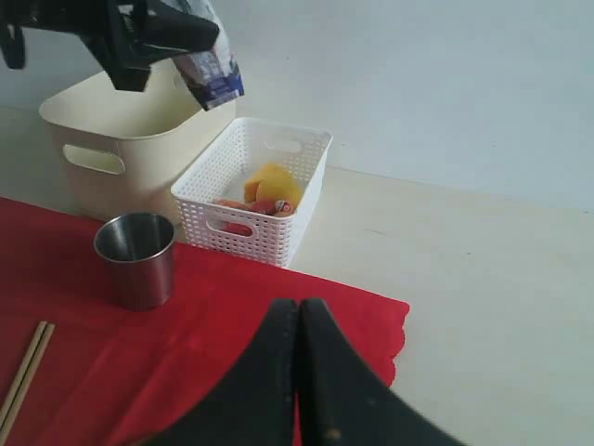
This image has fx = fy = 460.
In this photo, of the spot at pixel <171, 278> and the spot at pixel <392, 234>, the more distant one is the spot at pixel <392, 234>.
The estimated depth of the spot at pixel <115, 277> from the camera is 45 cm.
Seen from the camera, the spot at pixel <471, 46> lies further off than the spot at pixel <102, 318> by about 10 cm.
